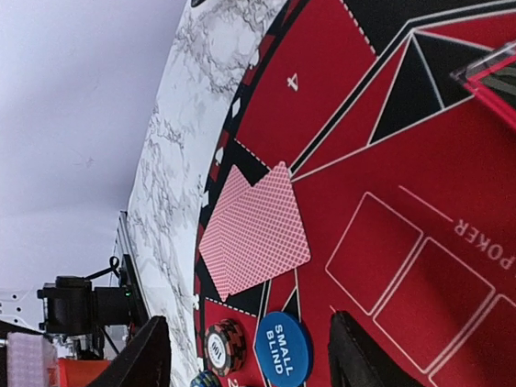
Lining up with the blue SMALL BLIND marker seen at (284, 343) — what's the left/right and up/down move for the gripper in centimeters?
2.0 to the right, then 7.2 down
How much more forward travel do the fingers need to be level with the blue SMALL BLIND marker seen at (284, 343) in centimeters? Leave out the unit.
4.1
